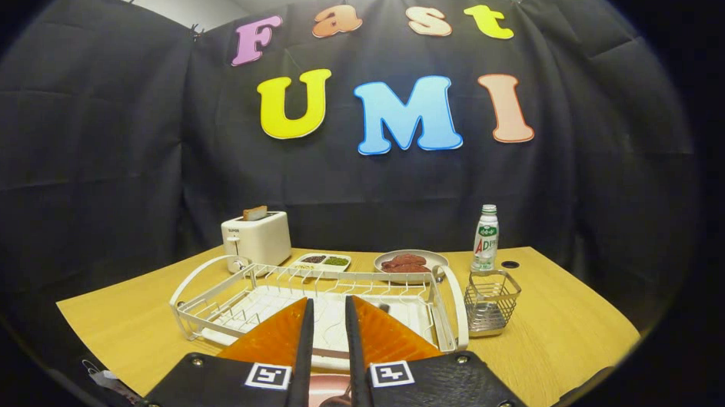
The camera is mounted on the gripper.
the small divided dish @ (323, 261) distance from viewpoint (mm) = 686
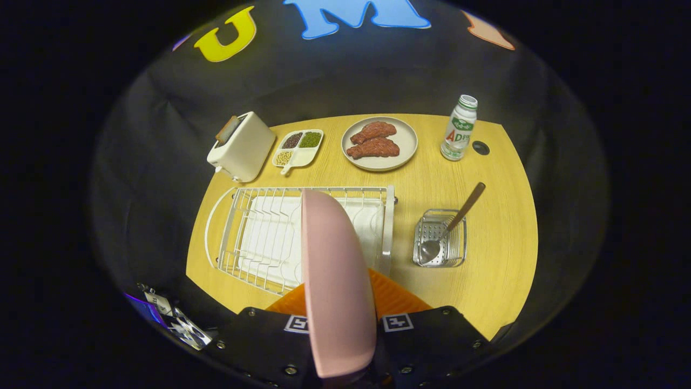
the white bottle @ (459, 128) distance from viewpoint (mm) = 277
